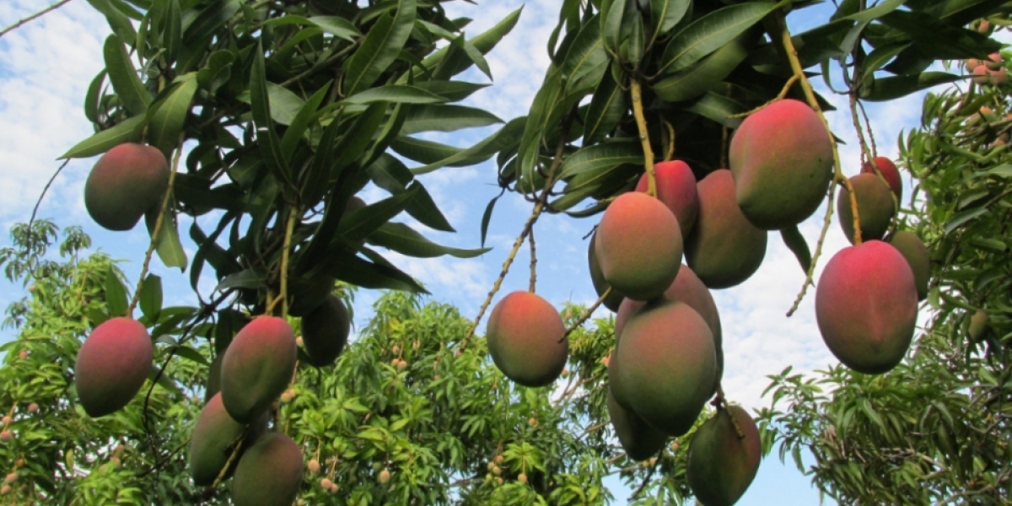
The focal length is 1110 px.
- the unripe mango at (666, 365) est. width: 3.0 in
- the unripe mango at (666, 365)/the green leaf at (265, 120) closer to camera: the unripe mango
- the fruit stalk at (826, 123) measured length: 7.5 in
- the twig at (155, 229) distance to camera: 43.4 in
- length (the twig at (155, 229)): 7.2 in
